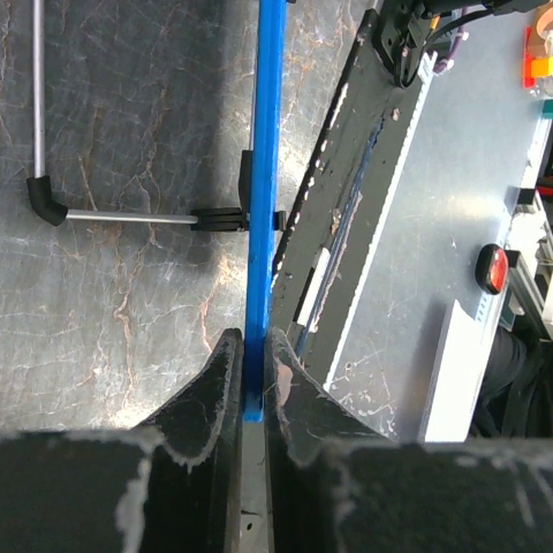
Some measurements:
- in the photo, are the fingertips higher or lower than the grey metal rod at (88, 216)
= lower
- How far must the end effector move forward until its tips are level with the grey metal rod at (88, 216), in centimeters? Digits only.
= 11.2
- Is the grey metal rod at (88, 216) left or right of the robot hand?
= left
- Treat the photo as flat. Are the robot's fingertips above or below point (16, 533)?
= above
